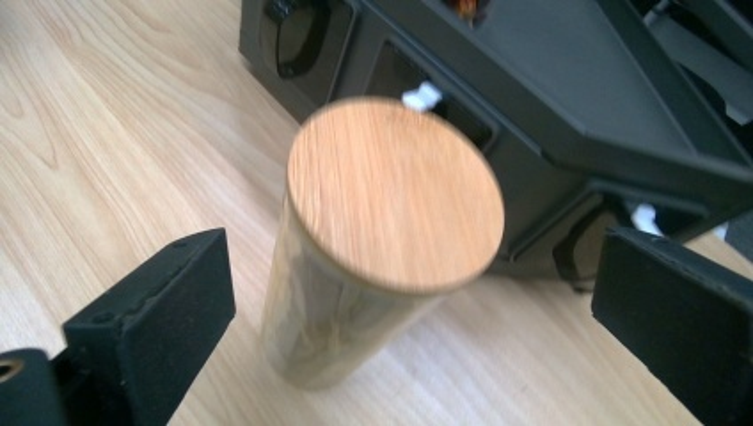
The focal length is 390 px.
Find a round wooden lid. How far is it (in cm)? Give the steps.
Position in the image: (393, 189)
Edges: (290, 157), (501, 237)
Size in the image = √((501 − 290)² + (237 − 157)²) = 226 px
Actual size ≈ 6.7 cm
Distance = focal length × actual size / size in the image = 390 × 6.7 / 226 = 11.6 cm
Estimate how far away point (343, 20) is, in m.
0.230
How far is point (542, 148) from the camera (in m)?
0.188
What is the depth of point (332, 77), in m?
0.259
